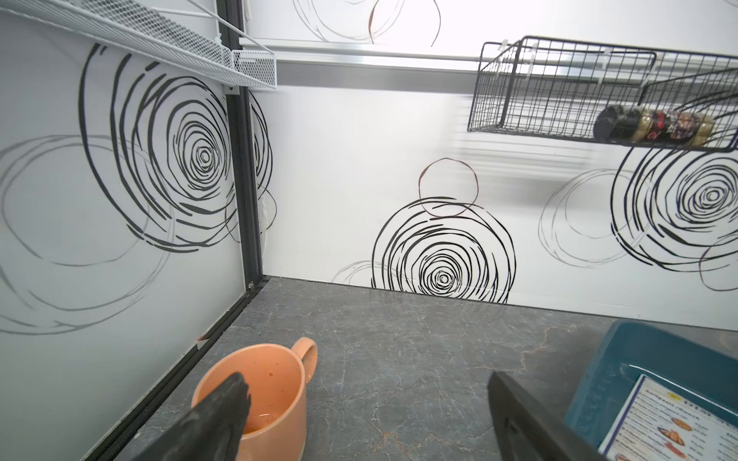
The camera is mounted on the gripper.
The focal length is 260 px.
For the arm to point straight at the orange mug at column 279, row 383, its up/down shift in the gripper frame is 16 centimeters down.
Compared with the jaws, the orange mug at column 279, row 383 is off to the left.
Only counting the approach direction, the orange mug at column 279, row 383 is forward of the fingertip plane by 11 centimeters.
